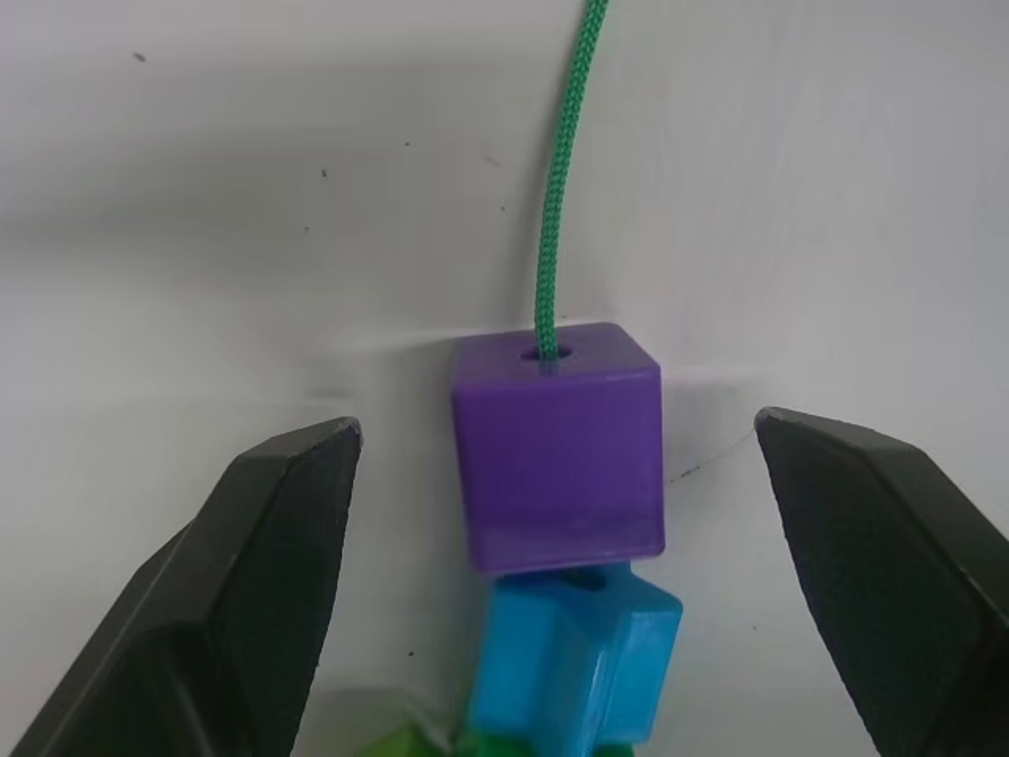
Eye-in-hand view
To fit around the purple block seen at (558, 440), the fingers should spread 29 millimeters.
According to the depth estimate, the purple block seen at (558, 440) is 87 millimeters from the camera.
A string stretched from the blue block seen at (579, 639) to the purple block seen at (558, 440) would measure 31 millimeters.
